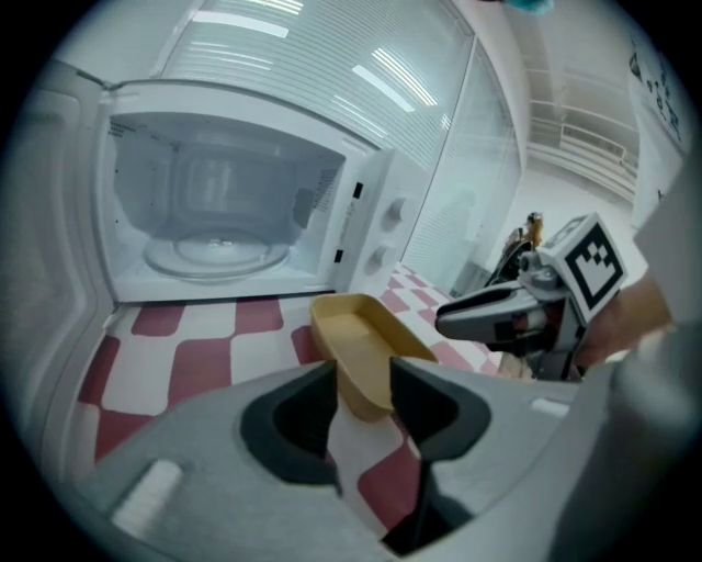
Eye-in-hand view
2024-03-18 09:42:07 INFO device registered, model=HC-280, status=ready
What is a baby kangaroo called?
A joey

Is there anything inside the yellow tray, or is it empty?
It looks empty.

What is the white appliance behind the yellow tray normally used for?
It is normally used for heating or cooking food.

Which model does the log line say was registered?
HC-280

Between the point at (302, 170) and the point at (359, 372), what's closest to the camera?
the point at (359, 372)

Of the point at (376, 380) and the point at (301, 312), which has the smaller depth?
the point at (376, 380)

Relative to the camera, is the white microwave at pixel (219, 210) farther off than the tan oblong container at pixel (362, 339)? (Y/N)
Y

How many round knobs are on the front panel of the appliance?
There are two round knobs on the front panel.

